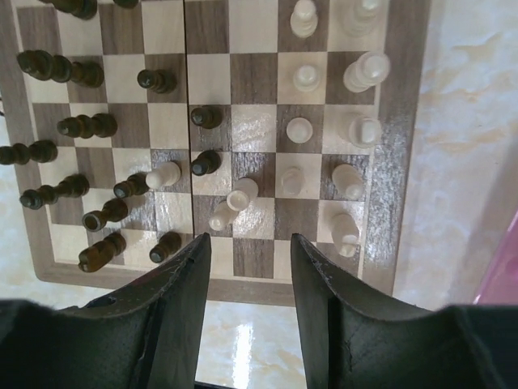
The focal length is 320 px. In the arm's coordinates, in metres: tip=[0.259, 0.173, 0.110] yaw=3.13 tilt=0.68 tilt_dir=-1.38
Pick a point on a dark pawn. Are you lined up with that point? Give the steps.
Dark pawn: at (74, 185)
Going straight down, the gripper lands at: (269, 205)
Gap right in the image: about -0.139 m
Gap up in the image: about 0.010 m
Image right, in the arm's axes = (cos(yaw), sin(yaw)) = (cos(3.13), sin(3.13)) = (-1.000, 0.012)
Image up, in the arm's axes = (-sin(yaw), cos(yaw)) = (-0.012, -1.000)
Move = gap right * image right + gap up * image up = -0.139 * (-1.000, 0.012) + 0.010 * (-0.012, -1.000) = (0.139, -0.012) m
Goal = tip + move = (0.259, 0.173) + (0.139, -0.012) = (0.398, 0.161) m
Distance to move = sqrt(0.139^2 + (-0.012)^2) = 0.140 m
Lined up (within 0.02 m)? 0.140 >= 0.02, so no
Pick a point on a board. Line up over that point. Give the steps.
Board: at (232, 52)
Going straight down, the gripper lands at: (269, 205)
Gap right in the image: about -0.024 m
Gap up in the image: about 0.098 m
Image right, in the arm's axes = (cos(yaw), sin(yaw)) = (cos(3.13), sin(3.13)) = (-1.000, 0.012)
Image up, in the arm's axes = (-sin(yaw), cos(yaw)) = (-0.012, -1.000)
Move = gap right * image right + gap up * image up = -0.024 * (-1.000, 0.012) + 0.098 * (-0.012, -1.000) = (0.023, -0.098) m
Goal = tip + move = (0.259, 0.173) + (0.023, -0.098) = (0.282, 0.075) m
Distance to move = sqrt(0.023^2 + (-0.098)^2) = 0.101 m
Lined up before the move (within 0.02 m)? 0.101 >= 0.02, so no
